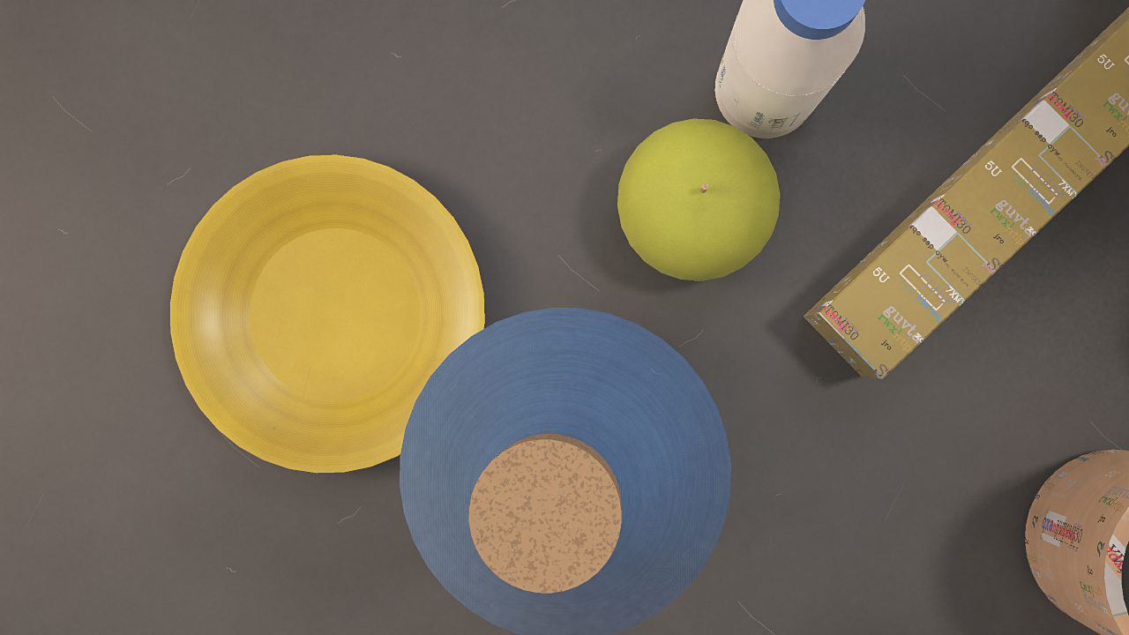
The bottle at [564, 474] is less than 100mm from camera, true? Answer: no
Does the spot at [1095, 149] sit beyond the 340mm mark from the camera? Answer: yes
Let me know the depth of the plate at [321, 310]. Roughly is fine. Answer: 538mm
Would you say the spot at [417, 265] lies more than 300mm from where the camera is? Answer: yes
